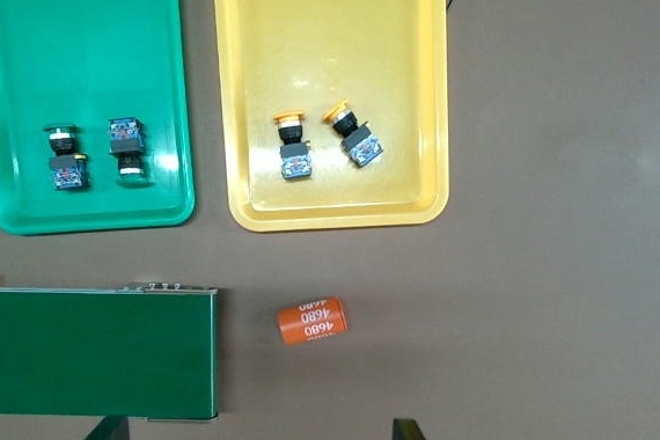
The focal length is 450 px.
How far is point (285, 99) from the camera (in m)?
0.550
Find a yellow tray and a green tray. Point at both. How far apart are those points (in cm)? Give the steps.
Yellow tray: pixel (327, 57), depth ≈ 54.3 cm
Green tray: pixel (82, 70), depth ≈ 55.0 cm
Offset across the image ≈ 30.2 cm
Depth offset = 55.0 - 54.3 = 0.7 cm
Straight-line distance = √(offset across the image² + depth offset²) = √(30.2² + 0.7²) = 30.2 cm
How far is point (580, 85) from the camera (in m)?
0.543
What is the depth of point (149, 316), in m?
0.517
